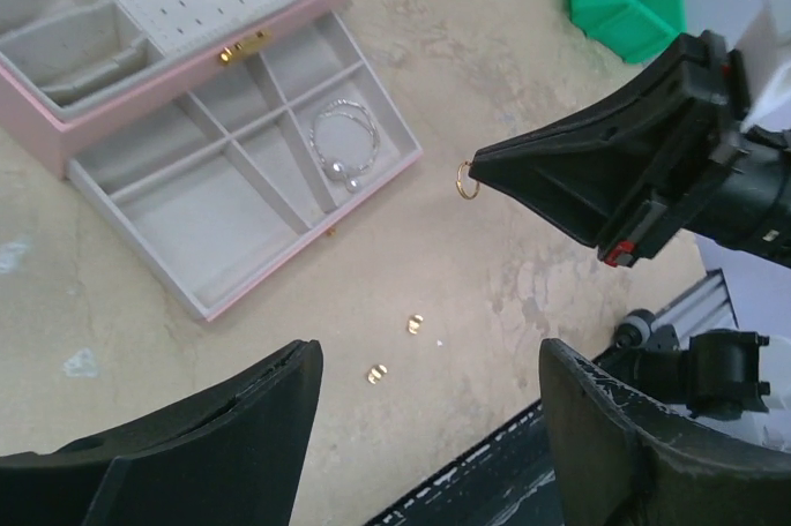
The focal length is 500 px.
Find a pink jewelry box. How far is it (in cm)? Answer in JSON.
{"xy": [163, 87], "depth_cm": 26.6}
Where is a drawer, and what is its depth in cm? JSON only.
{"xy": [207, 182], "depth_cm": 33.0}
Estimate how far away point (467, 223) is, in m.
0.480
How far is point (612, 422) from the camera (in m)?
0.083
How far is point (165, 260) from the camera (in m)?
0.307
